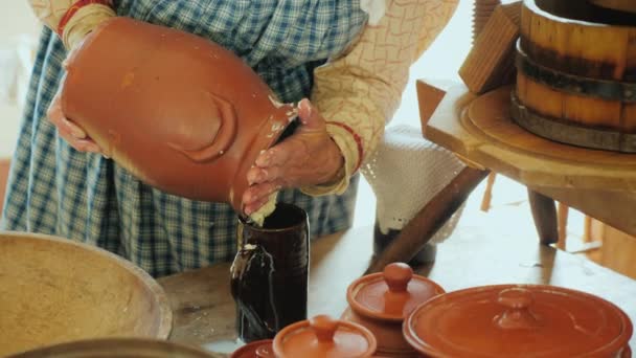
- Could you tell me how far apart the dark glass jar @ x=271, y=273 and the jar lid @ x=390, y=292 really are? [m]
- About 0.176 m.
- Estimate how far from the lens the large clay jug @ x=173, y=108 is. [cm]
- About 204.7 cm.
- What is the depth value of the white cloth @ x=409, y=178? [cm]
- Around 252.0 cm.
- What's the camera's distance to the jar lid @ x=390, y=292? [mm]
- Estimated at 2115 mm.
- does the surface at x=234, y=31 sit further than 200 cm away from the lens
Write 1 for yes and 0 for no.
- 1
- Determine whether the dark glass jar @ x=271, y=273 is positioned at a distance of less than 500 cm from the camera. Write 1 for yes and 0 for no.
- 1
